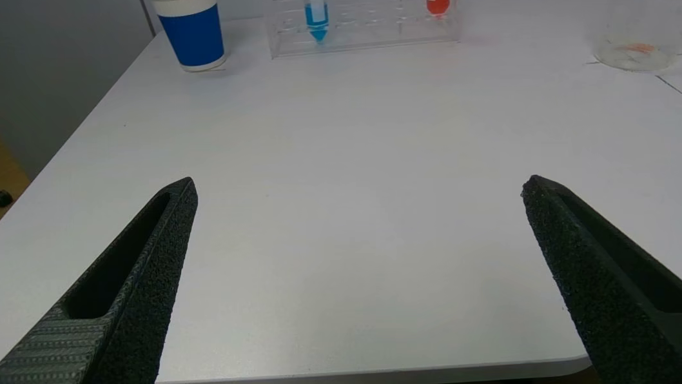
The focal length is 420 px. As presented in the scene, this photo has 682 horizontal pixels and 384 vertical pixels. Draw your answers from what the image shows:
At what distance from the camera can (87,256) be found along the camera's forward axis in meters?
0.294

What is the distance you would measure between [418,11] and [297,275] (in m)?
0.458

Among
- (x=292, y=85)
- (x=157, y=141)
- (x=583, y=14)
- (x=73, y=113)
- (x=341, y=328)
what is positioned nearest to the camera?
(x=341, y=328)

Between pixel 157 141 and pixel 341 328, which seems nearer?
pixel 341 328

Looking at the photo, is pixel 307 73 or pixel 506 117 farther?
pixel 307 73

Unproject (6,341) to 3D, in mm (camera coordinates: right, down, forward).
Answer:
(-206, 92, 245)

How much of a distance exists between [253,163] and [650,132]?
338 mm

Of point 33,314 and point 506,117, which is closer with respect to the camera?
point 33,314

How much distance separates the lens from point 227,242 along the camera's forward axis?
0.292 metres

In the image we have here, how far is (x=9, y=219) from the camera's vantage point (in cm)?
33.5

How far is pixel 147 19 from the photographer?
0.697m

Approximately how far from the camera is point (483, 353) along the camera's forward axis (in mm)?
216

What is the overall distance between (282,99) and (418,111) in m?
0.147

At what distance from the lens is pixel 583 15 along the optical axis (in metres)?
0.576

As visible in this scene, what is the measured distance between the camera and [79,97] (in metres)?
0.803

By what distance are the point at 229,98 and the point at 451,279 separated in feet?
1.081

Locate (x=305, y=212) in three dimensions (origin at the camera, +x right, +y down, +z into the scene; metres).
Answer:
(-0.027, 0.015, 0.311)

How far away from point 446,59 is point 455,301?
343mm

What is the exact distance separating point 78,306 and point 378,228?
230mm

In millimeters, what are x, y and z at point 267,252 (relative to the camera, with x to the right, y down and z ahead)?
(-50, 42, 283)

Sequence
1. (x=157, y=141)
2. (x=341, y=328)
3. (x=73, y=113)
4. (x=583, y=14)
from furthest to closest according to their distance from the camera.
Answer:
(x=73, y=113) > (x=583, y=14) > (x=157, y=141) > (x=341, y=328)

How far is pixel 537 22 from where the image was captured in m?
0.568

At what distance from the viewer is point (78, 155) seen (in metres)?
0.401
